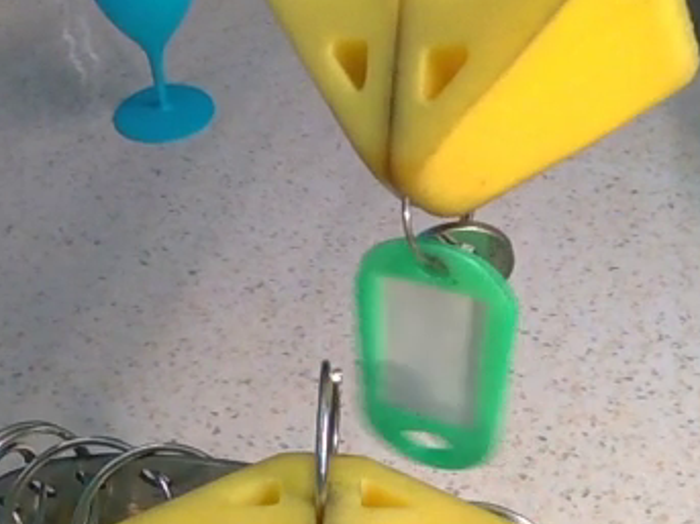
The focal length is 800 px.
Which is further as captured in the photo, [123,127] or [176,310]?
[123,127]

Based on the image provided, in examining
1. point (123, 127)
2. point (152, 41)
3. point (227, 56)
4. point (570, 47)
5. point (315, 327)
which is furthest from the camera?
point (227, 56)

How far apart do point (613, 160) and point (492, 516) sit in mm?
498

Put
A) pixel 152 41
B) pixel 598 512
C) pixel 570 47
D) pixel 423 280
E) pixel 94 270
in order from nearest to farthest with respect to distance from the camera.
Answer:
pixel 570 47 < pixel 423 280 < pixel 598 512 < pixel 94 270 < pixel 152 41

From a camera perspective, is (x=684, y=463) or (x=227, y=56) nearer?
(x=684, y=463)

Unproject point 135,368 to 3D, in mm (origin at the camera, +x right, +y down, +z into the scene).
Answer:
(-113, 55, 416)

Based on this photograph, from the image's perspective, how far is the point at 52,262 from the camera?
18.53 inches

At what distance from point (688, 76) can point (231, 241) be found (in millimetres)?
405

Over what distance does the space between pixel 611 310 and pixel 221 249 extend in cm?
22.6

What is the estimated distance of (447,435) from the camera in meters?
0.118

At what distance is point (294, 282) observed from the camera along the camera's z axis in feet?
1.507

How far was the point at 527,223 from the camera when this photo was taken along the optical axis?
1.622ft

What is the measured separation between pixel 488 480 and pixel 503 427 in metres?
0.030

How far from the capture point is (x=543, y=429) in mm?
391

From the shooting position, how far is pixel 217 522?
7.5cm

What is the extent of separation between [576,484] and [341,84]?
321mm

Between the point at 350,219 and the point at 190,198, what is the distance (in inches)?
4.15

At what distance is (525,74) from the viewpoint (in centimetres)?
8.2

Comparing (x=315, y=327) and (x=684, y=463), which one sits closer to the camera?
(x=684, y=463)

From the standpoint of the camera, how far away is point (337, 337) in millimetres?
431

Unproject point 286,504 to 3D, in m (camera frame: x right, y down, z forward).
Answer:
(-0.006, 0.024, 0.079)

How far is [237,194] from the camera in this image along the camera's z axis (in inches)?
20.26

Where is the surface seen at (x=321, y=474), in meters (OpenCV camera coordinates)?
(-0.003, 0.022, 0.085)
